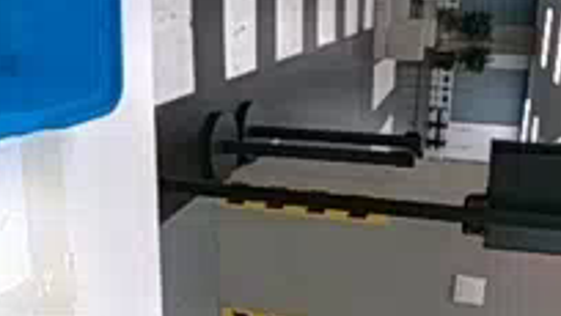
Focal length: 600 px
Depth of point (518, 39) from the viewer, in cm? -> The depth is 969.8 centimeters.
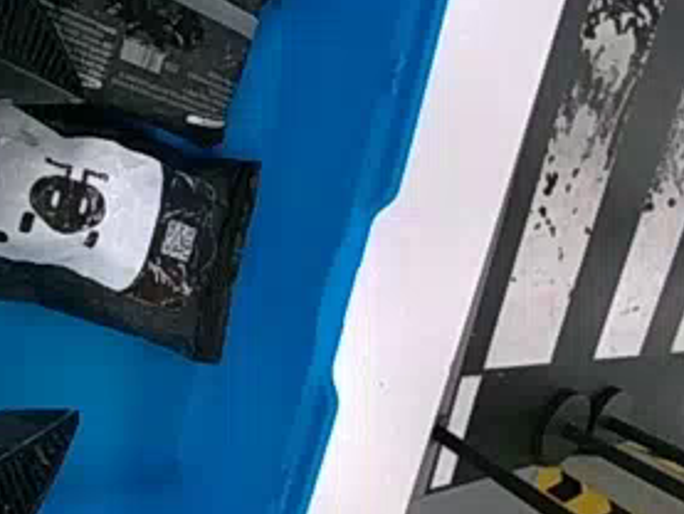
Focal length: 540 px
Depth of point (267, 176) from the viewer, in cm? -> The depth is 25.0 centimeters.
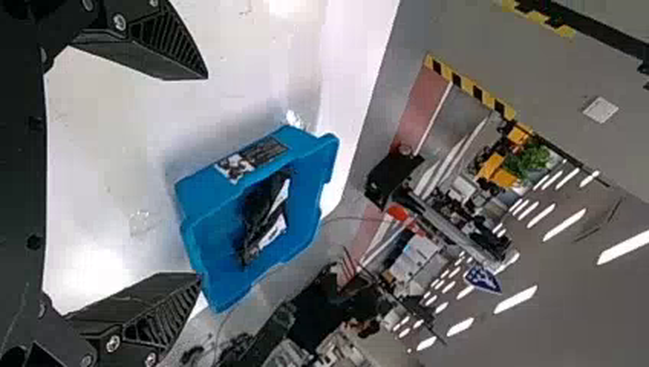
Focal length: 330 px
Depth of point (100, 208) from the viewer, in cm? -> The depth is 34.1 centimeters.
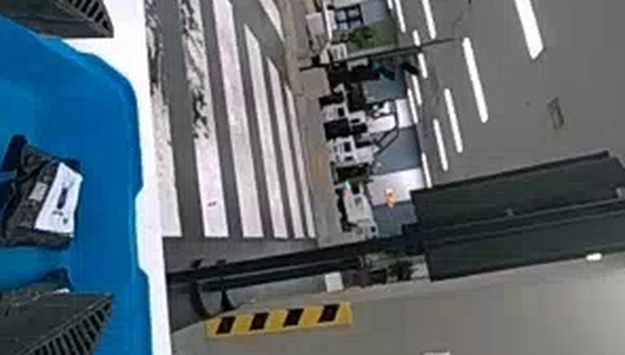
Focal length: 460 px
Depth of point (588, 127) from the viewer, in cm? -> The depth is 372.2 centimeters.
